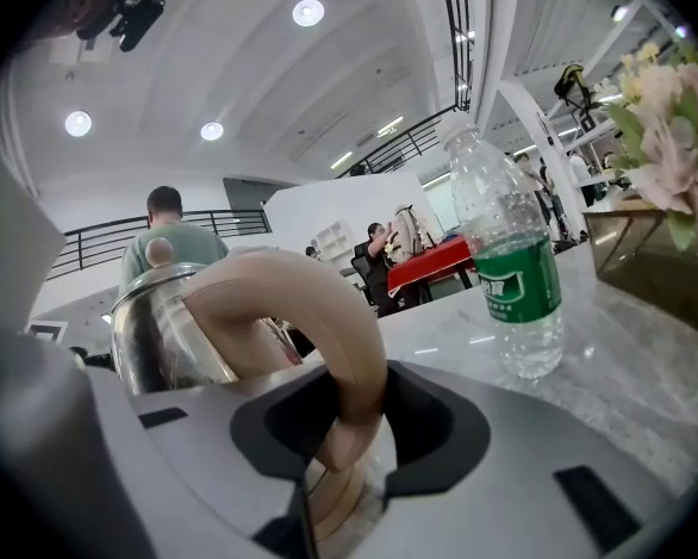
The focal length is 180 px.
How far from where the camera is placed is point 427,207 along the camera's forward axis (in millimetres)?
2903

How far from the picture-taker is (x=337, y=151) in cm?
498.7

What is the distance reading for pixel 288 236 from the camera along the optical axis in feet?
14.101

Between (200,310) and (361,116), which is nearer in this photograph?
(200,310)

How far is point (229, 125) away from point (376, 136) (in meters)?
3.980

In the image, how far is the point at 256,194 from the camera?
477.9cm

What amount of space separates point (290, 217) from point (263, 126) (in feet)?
8.535

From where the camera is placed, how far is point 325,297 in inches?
3.13

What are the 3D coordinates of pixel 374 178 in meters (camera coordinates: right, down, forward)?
(0.479, -1.962, 3.167)

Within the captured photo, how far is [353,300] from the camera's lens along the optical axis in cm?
8.4

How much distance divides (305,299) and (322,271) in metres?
0.016

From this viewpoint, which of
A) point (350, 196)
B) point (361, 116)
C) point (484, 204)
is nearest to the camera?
point (484, 204)

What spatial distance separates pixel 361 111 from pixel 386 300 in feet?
17.251

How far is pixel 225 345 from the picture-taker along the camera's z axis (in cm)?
9.6

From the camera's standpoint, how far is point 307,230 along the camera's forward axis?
156.60 inches

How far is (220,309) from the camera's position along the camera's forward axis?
8.5 centimetres

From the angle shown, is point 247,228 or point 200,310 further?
point 247,228

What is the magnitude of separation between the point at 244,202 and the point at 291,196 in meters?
1.550

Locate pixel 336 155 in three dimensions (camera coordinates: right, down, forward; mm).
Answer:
(-447, -3970, 5075)

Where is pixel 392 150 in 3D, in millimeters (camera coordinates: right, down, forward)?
(1154, -3531, 4189)

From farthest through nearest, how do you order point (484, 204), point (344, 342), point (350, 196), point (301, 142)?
point (301, 142) → point (350, 196) → point (484, 204) → point (344, 342)

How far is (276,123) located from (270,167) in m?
1.442
